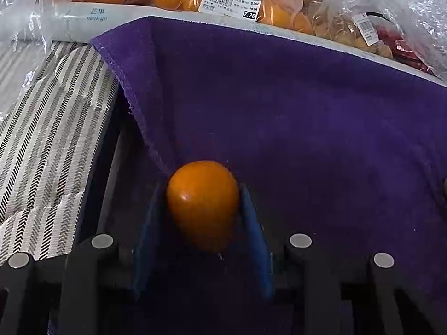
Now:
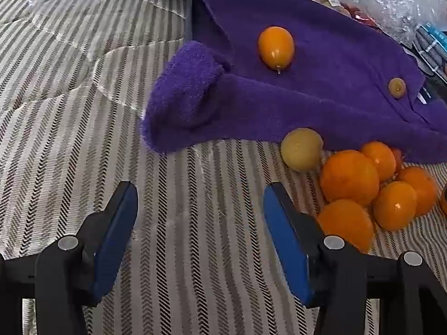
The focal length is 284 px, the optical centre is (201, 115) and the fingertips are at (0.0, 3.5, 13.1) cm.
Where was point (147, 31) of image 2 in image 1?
[59, 172]
